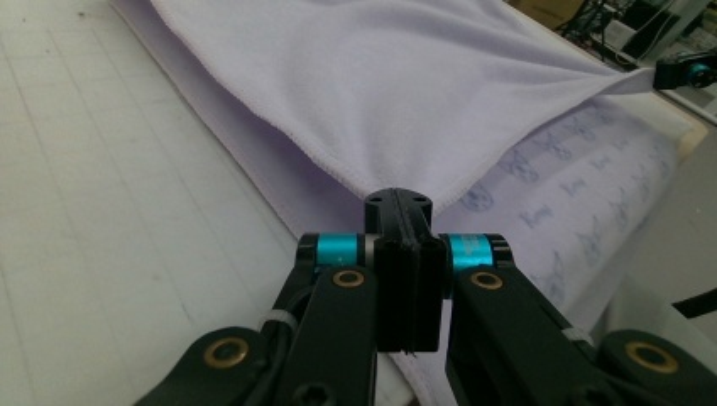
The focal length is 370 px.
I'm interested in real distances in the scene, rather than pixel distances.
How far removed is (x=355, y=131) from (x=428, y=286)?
130mm

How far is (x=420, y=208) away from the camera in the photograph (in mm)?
97

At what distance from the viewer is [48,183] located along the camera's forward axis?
0.442 ft

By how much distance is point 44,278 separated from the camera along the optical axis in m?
0.11

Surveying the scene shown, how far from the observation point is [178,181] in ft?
0.50

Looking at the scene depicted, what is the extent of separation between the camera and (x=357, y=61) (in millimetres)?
255

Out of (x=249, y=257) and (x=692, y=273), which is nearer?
(x=249, y=257)

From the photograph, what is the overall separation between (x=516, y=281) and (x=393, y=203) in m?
0.04

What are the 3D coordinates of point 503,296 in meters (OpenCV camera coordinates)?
(0.026, 0.017, 0.067)

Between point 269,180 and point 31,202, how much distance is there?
8.5cm

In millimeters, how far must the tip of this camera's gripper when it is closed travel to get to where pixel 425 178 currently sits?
82

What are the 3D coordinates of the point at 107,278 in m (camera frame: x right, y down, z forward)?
(-0.082, 0.024, 0.118)

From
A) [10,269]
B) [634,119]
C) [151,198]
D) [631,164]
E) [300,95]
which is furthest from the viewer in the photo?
[634,119]

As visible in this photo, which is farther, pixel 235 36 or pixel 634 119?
pixel 634 119

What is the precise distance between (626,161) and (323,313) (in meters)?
0.31

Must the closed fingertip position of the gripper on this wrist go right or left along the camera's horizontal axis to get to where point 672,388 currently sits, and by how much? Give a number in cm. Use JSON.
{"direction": "right", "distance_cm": 3.2}

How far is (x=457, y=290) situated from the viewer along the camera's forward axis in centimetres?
7.2

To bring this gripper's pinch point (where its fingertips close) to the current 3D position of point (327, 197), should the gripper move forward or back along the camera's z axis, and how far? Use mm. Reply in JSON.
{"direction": "forward", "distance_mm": 57}

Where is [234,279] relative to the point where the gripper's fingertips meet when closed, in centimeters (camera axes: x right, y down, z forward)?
(-5.4, 2.0, 1.7)

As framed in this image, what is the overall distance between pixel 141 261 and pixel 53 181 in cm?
4.9

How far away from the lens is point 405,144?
20.5 centimetres

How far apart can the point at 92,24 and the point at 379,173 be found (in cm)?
18.5

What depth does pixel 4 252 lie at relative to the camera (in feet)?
0.38

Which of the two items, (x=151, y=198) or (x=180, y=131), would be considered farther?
(x=180, y=131)

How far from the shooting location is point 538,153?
25.3 centimetres

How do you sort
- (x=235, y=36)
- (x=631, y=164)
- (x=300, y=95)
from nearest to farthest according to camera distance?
(x=300, y=95) → (x=235, y=36) → (x=631, y=164)

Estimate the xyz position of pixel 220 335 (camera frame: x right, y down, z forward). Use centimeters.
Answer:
(-2.2, 2.1, 5.7)
